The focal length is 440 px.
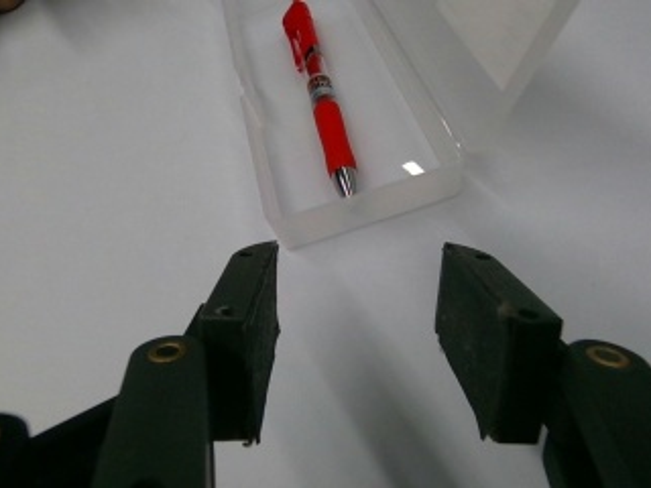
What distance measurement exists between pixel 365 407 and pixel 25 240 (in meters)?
0.175

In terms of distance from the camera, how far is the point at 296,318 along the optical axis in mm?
153

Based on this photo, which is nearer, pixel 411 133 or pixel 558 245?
pixel 558 245

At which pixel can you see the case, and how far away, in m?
(342, 204), 0.153 m

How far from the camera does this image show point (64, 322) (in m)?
0.173

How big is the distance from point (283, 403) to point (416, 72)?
0.154 meters

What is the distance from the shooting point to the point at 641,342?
0.127m

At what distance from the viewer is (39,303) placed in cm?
18.0

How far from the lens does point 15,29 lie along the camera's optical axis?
1.070 feet

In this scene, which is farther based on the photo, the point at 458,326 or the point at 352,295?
the point at 352,295

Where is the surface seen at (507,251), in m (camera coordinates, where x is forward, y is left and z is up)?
(0.150, -0.061, -0.002)

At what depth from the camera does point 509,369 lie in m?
0.072

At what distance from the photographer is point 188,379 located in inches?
2.44

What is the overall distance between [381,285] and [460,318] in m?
0.064

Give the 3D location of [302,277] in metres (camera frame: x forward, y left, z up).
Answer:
(0.161, 0.009, -0.012)

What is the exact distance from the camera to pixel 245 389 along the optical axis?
73 millimetres

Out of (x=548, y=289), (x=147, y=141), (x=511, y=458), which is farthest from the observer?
(x=147, y=141)

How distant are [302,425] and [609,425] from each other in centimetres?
9.6
